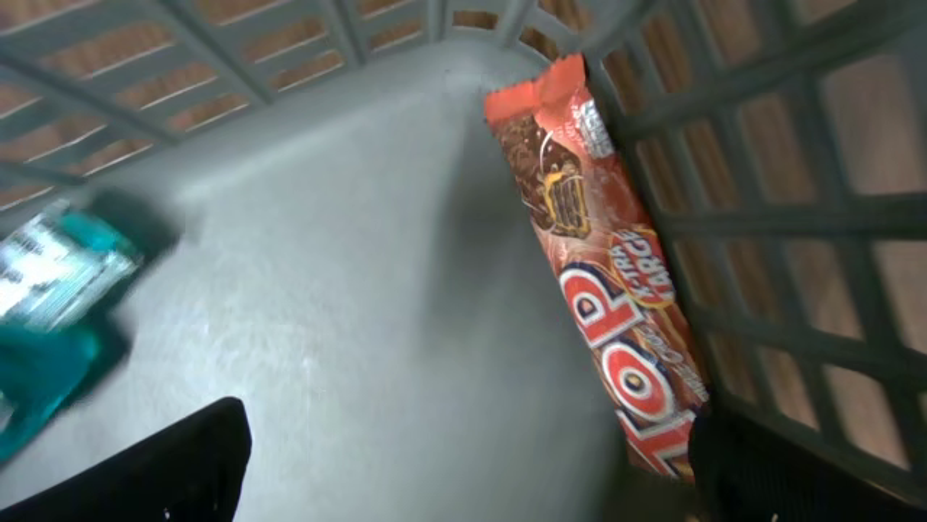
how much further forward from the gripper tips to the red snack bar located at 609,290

8.0 cm

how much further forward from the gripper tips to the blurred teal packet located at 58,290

6.1 cm

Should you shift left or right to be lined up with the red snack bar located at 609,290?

right

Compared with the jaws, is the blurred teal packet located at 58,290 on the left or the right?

left

